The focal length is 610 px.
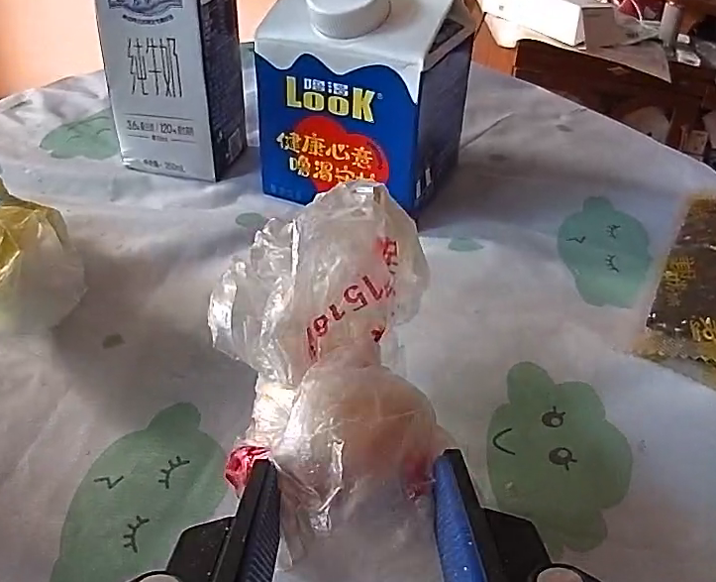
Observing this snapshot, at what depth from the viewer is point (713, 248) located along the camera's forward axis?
0.221 meters

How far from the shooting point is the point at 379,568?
0.110 meters

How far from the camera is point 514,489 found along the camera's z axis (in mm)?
162

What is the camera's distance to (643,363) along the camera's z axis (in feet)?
0.639

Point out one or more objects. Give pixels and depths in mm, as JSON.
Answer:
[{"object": "tall milk carton", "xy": [170, 38], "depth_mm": 235}, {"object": "shorter blue carton", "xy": [349, 87], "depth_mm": 224}]

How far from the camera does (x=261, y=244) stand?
5.90 inches

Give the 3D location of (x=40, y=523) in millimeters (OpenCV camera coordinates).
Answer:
(-89, 64, 146)

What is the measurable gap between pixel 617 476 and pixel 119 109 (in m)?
0.256

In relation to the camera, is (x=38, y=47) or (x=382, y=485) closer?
(x=382, y=485)

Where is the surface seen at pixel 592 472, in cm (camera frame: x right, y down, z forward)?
(6.9, 5.3, 16.5)

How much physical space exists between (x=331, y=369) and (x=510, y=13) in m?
1.189

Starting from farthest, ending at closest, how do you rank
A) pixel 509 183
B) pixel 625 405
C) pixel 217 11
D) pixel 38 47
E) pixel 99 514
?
pixel 38 47 → pixel 509 183 → pixel 217 11 → pixel 625 405 → pixel 99 514

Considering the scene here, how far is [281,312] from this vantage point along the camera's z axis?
137mm

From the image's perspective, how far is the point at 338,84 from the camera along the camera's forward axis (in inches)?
8.86

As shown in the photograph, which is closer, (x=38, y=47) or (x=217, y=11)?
(x=217, y=11)

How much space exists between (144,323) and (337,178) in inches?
3.89

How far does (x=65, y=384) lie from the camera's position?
18.4 cm
